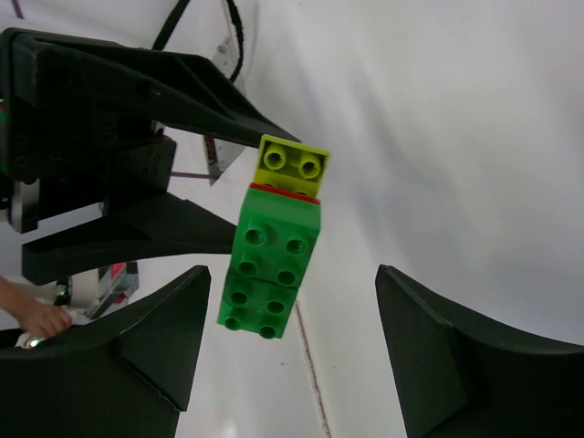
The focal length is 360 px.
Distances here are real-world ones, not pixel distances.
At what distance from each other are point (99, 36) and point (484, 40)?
0.738m

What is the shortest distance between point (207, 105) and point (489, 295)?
0.735 ft

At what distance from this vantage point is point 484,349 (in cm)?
6.7

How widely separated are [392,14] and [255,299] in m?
0.306

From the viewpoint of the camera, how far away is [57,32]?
0.657 m

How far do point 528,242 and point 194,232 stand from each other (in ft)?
0.708

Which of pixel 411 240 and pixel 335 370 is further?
pixel 335 370

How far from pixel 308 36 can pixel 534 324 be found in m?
0.371

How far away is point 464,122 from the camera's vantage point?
0.895 feet

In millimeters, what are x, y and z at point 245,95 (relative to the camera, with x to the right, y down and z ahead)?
(-77, -186, 520)

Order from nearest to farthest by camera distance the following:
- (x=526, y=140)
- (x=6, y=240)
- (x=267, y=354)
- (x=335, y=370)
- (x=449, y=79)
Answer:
(x=526, y=140), (x=449, y=79), (x=335, y=370), (x=267, y=354), (x=6, y=240)

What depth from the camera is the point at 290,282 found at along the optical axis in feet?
0.485

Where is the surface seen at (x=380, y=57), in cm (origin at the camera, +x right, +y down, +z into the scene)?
(7.7, -15.8, 33.9)

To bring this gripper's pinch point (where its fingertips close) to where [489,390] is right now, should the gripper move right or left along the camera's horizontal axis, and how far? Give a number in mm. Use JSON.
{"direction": "right", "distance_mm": 37}

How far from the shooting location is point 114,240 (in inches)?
7.46

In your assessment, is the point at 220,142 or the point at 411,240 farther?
the point at 220,142

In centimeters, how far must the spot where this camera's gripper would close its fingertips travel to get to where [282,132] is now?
8.5

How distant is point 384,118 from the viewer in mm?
331

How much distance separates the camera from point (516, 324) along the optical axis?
0.782 ft

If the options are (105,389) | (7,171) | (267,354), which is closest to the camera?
(105,389)

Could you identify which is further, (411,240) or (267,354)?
(267,354)

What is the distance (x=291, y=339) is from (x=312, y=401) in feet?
0.222

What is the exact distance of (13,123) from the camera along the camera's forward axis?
0.140 m

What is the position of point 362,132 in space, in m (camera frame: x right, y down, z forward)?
(0.062, -0.088, 0.349)

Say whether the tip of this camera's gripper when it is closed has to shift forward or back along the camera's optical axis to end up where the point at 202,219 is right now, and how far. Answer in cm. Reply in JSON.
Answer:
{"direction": "forward", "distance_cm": 8.2}

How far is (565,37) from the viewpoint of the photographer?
227 millimetres

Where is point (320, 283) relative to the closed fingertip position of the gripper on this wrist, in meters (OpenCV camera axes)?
(0.026, 0.042, 0.232)
